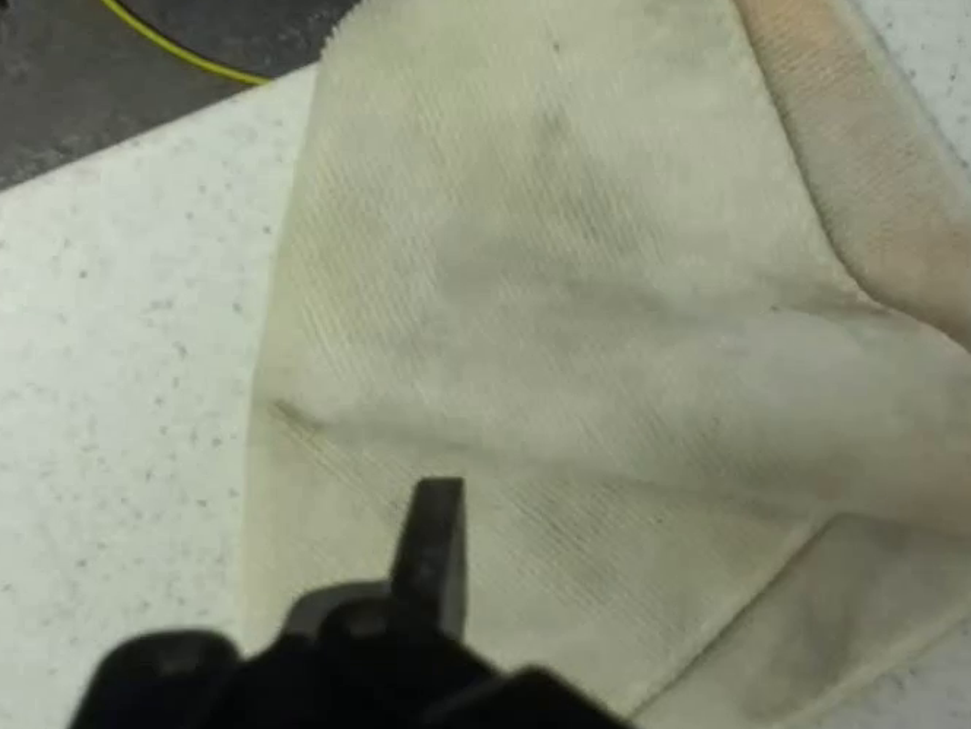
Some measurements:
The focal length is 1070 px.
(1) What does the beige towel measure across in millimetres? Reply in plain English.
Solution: For the beige towel, the width is 198 mm.
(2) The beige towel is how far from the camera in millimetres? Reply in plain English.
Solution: The distance between the camera and the beige towel comes out to 259 mm.
